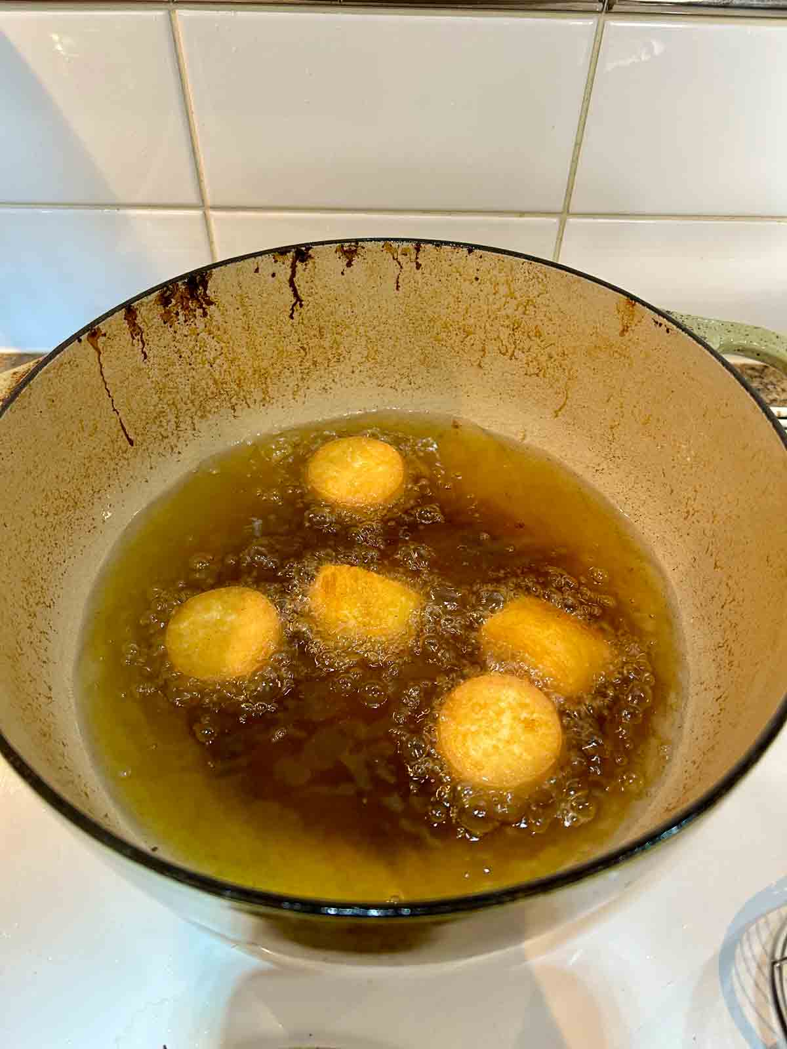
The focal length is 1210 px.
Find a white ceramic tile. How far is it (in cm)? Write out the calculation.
Position in the image: (386, 108)
Endpoints: (194, 105), (575, 111)
Apparent span = √((575 − 194)² + (111 − 105)²) = 381 px
Real span ≈ 16.6 cm
Depth = focal length × real span ÷ apparent span = 1210 × 16.6 ÷ 381 = 52.7 cm
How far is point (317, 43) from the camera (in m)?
0.508
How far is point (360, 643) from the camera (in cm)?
47.9
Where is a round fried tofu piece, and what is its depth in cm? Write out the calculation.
Position in the image: (548, 644)
Endpoints: (489, 618), (608, 669)
Apparent span = √((608 − 489)² + (669 − 618)²) = 129 px
Real span ≈ 5.0 cm
Depth = focal length × real span ÷ apparent span = 1210 × 5.0 ÷ 129 = 46.9 cm
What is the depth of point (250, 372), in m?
0.552
